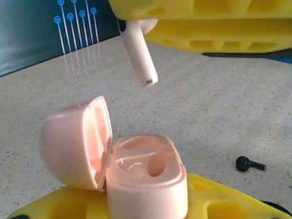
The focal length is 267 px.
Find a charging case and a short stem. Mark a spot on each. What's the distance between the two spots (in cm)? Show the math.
Charging case: at (145, 201), depth ≈ 5.6 cm
Short stem: at (248, 163), depth ≈ 29.2 cm
Gap in the image plane ≈ 12.8 cm
Depth gap = 29.2 - 5.6 = 23.6 cm
Straight-line distance = sqrt(gap in the image plane^2 + depth gap^2) = sqrt(12.8^2 + 23.6^2) = 26.8 cm
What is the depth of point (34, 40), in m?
0.599
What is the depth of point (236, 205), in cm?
6.5
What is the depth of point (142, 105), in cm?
42.8
